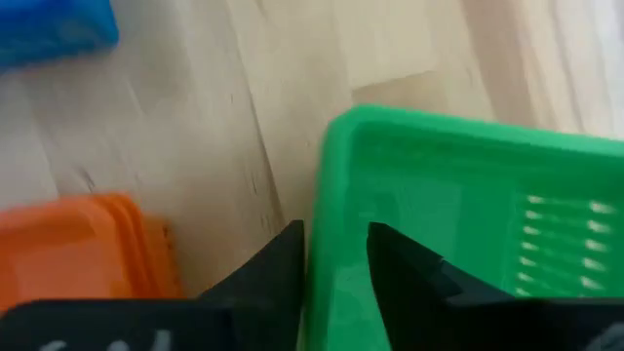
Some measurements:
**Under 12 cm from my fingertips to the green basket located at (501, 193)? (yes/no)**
yes

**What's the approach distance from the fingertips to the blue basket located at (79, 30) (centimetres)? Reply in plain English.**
Looks like 3.3 cm.

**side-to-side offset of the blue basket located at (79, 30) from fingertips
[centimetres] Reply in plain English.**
9.7 cm to the left, more or less.

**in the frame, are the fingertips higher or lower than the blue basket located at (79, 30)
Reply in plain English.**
In the frame, the fingertips appear lower than the blue basket located at (79, 30).

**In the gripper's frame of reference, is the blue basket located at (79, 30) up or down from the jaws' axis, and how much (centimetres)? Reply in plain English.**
You need 6.6 cm up.

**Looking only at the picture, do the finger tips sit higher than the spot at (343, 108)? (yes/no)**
No.

